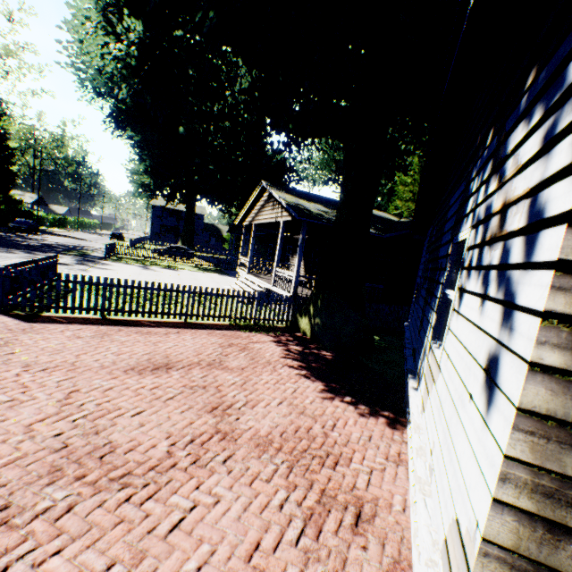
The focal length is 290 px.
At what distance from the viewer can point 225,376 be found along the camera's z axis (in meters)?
6.41

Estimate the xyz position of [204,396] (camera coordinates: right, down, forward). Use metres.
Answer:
(-1.56, 2.11, 5.46)

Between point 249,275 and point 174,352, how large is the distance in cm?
1159

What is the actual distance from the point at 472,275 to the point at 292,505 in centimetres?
327

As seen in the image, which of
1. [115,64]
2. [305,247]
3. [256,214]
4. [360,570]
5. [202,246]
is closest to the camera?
[360,570]

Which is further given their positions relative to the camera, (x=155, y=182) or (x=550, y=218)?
(x=155, y=182)

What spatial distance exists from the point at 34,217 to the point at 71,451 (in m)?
64.4

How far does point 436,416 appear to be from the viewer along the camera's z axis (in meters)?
2.96

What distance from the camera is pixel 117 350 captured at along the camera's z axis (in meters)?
6.82

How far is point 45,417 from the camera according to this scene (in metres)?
4.20

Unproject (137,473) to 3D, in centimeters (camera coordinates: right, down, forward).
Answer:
(-183, 230, 351)

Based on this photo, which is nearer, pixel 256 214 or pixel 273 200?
pixel 273 200

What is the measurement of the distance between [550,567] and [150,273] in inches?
850

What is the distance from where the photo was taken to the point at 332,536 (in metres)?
3.11

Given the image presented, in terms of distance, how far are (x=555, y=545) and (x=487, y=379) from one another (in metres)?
0.78

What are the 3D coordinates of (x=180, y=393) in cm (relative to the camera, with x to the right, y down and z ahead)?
(-201, 204, 542)

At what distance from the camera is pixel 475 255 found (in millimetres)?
2730

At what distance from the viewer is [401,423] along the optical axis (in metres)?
5.66

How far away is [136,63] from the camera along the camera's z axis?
7336 millimetres

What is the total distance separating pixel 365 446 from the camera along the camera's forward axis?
4.75m

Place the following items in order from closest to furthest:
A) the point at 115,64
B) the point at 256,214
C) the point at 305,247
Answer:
the point at 115,64
the point at 256,214
the point at 305,247

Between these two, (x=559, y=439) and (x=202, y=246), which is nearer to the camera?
(x=559, y=439)

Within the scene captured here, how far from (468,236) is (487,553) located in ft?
9.07
